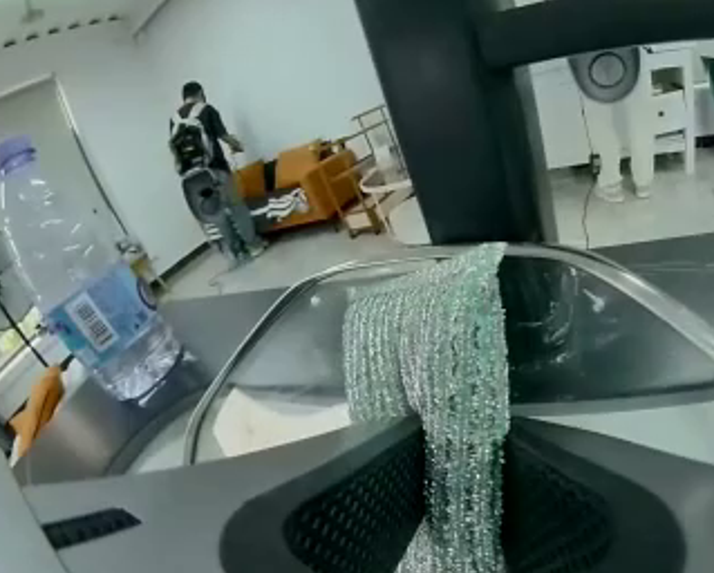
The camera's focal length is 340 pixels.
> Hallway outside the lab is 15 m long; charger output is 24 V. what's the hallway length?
The hallway is 15 m long.
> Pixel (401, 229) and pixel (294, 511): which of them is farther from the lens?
pixel (401, 229)
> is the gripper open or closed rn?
Closed on the sparkly green material
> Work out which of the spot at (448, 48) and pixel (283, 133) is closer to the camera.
spot at (448, 48)
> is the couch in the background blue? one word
No
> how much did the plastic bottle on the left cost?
Can't tell the bottle's price from the photo.
